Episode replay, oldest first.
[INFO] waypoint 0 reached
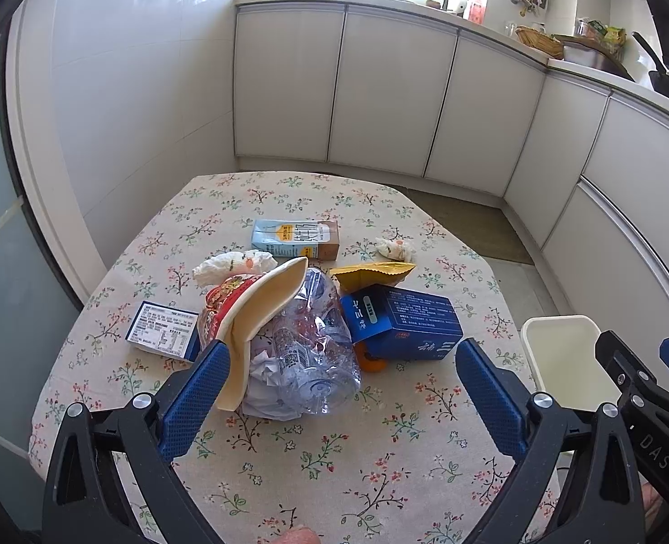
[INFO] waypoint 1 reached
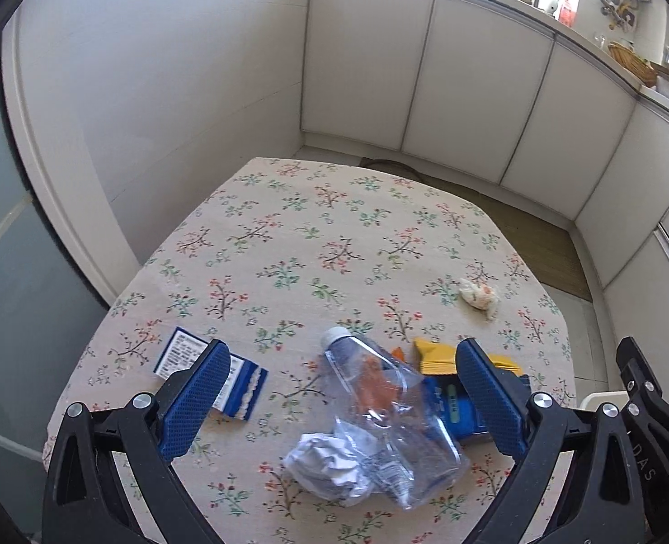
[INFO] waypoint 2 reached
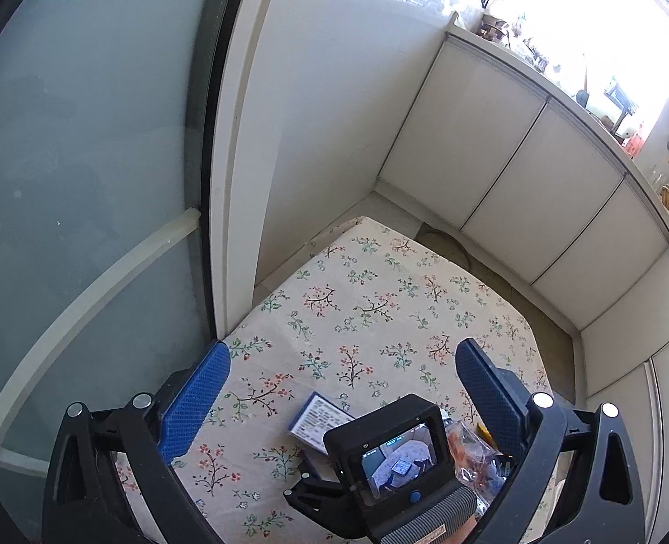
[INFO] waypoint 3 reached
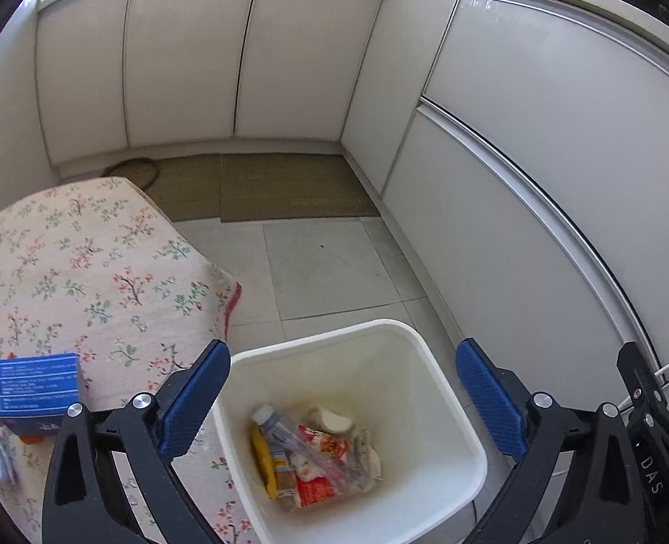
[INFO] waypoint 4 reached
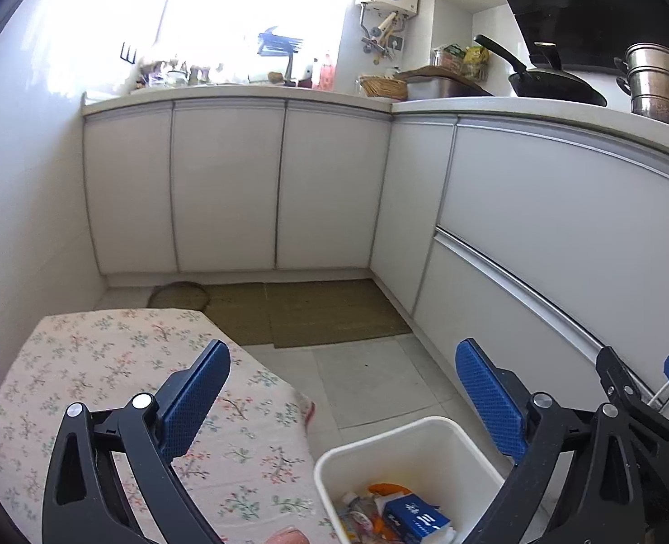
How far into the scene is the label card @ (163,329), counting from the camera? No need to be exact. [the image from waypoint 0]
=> 262 mm.
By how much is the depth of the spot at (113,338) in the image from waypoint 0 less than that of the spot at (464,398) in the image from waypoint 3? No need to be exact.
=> 267 mm.
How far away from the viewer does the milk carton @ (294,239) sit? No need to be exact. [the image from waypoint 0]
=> 374 mm.
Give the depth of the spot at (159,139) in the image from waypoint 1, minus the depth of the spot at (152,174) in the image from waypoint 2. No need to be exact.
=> 270 mm.
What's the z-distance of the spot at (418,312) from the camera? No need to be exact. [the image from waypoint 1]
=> 314 mm.
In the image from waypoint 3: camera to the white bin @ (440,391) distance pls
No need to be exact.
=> 260 mm.
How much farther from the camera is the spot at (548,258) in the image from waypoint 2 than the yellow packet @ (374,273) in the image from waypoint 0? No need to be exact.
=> 622 mm.
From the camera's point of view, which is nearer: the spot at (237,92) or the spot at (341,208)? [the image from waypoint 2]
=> The spot at (237,92).
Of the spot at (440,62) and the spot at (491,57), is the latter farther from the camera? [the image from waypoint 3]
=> No.
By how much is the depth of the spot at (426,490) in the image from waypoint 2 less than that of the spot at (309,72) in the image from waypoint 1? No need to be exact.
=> 654 mm.
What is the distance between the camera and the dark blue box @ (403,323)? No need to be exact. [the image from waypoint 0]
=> 245 mm.
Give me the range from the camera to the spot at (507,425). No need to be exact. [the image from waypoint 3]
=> 61 mm.
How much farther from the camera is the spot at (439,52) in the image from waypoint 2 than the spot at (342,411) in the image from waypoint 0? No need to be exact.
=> 424 mm.
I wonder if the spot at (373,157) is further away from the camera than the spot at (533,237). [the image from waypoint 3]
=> Yes.
